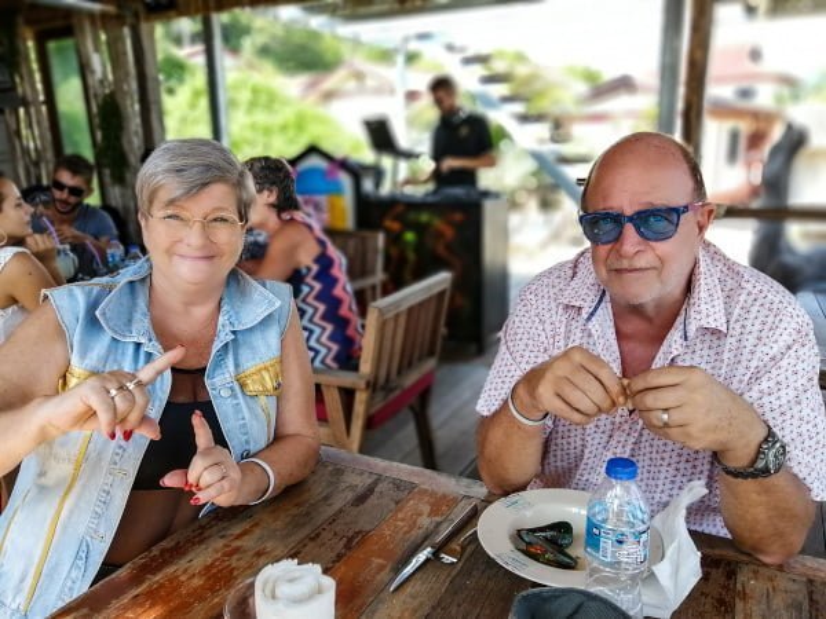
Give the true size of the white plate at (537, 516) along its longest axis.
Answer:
Somewhere around 229 millimetres.
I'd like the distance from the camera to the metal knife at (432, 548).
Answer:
The metal knife at (432, 548) sits about 1184 millimetres away.
